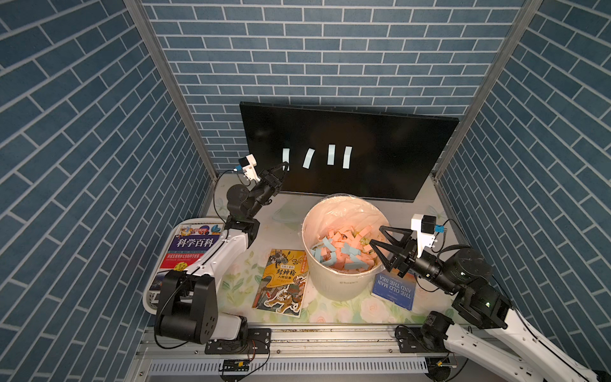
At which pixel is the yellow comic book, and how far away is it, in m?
(282, 289), 0.837 m
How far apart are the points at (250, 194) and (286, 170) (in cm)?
17.5
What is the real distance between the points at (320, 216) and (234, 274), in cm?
41.3
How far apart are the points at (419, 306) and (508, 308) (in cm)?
39.1
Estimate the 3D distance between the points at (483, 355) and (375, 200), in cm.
54.3
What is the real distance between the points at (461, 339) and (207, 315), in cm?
62.8
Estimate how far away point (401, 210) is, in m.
1.095
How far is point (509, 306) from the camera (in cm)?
47.5
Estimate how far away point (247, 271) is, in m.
0.900
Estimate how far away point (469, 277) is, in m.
0.440
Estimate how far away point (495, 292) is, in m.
0.485
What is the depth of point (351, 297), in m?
0.836
